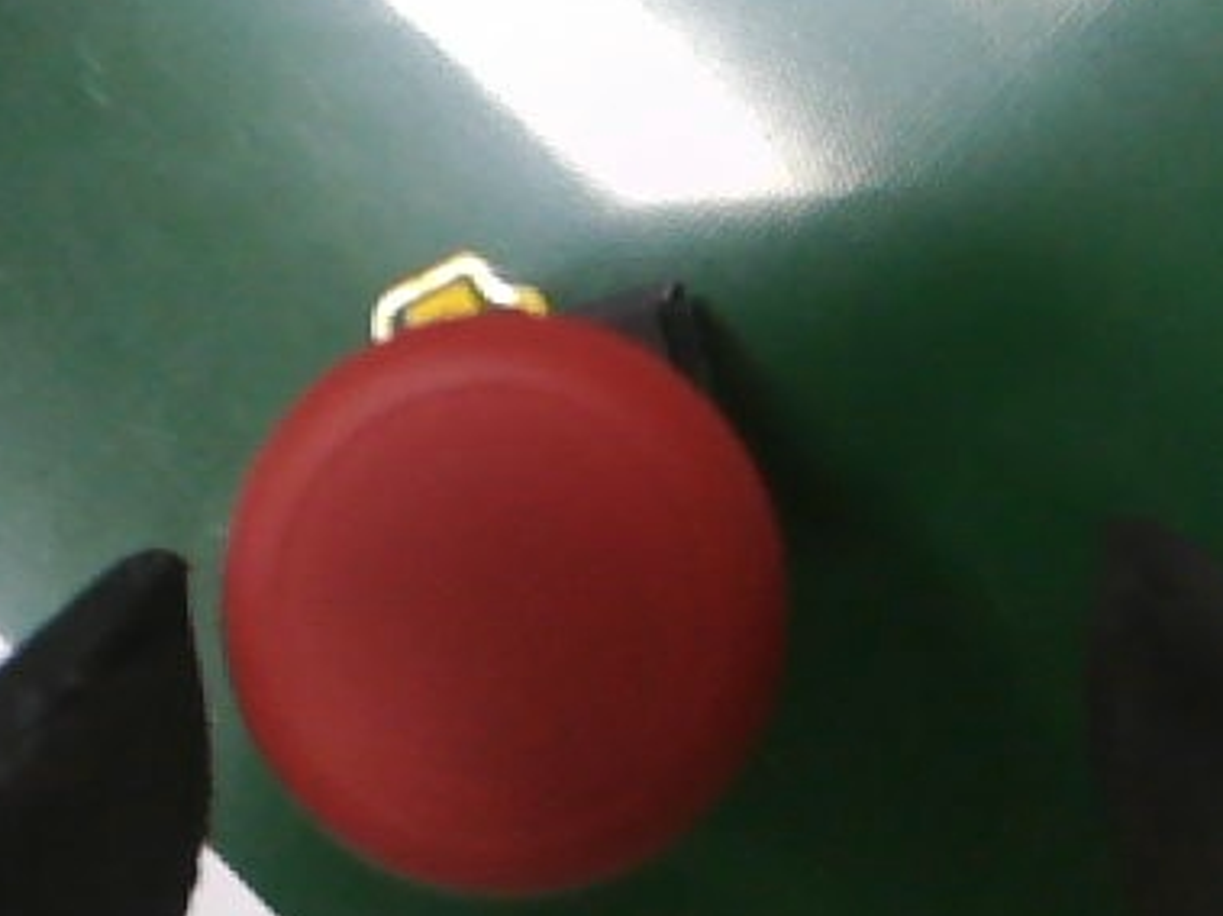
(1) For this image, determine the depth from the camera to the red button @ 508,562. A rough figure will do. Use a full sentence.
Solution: The camera is separated from the red button @ 508,562 by 0.09 m.
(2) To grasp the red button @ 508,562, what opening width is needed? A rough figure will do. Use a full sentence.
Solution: The real-world width of the red button @ 508,562 is close to 0.03 m.
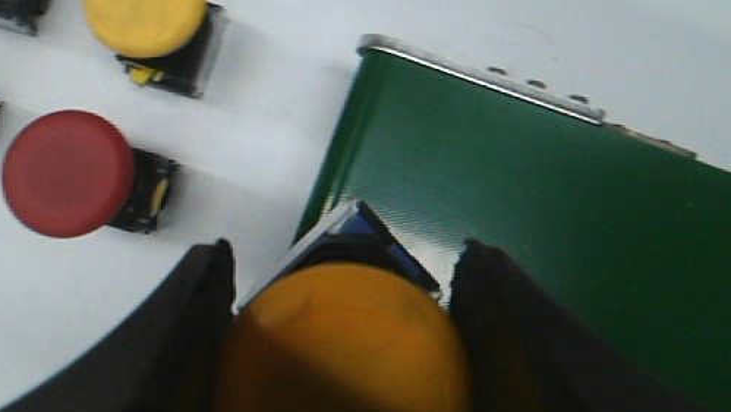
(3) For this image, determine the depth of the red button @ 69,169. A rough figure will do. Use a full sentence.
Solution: The camera is separated from the red button @ 69,169 by 0.22 m.
